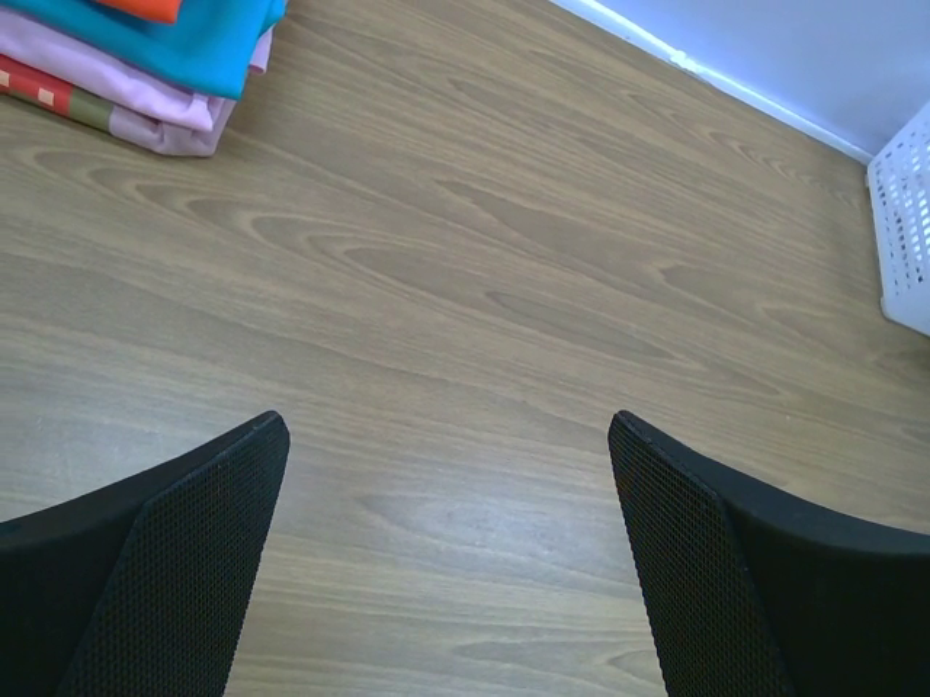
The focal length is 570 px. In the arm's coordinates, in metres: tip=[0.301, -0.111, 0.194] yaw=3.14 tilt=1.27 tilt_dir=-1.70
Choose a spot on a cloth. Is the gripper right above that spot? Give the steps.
Cloth: at (31, 42)
Spot straight below the gripper: (330, 503)
Offset right in the image ~ -0.168 m
Offset up in the image ~ 0.202 m
Image right, in the arm's axes = (cos(yaw), sin(yaw)) = (cos(3.14), sin(3.14)) = (-1.000, 0.002)
Image up, in the arm's axes = (-sin(yaw), cos(yaw)) = (-0.002, -1.000)
Move = offset right * image right + offset up * image up = -0.168 * (-1.000, 0.002) + 0.202 * (-0.002, -1.000) = (0.168, -0.202) m
Target = tip + move = (0.301, -0.111) + (0.168, -0.202) = (0.469, -0.313) m
Length of the move = sqrt(0.168**2 + (-0.202)**2) = 0.263 m
Lined up (within 0.02 m)? 0.263 >= 0.02, so no
